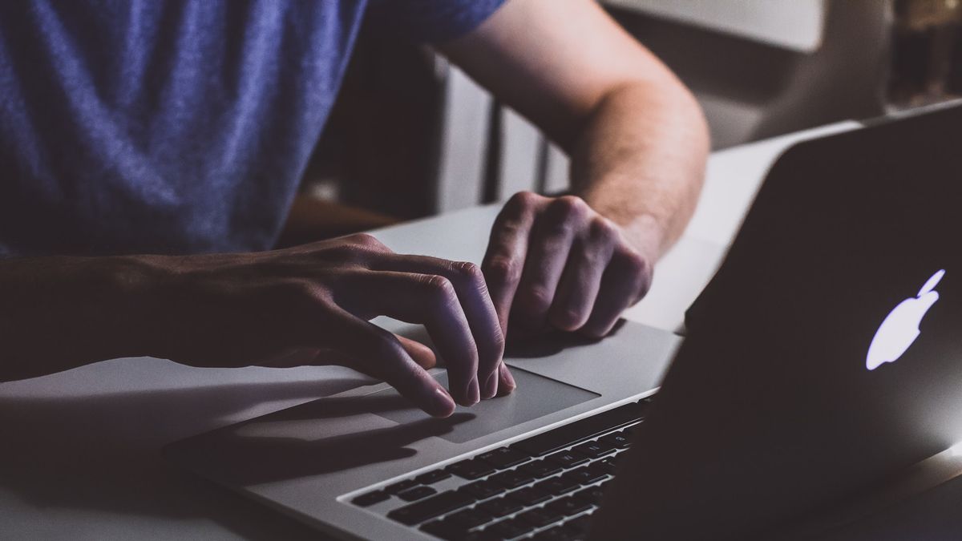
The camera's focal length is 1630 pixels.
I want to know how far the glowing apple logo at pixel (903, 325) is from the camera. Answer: It's about 659mm away.
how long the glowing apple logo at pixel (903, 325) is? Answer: About 50mm.
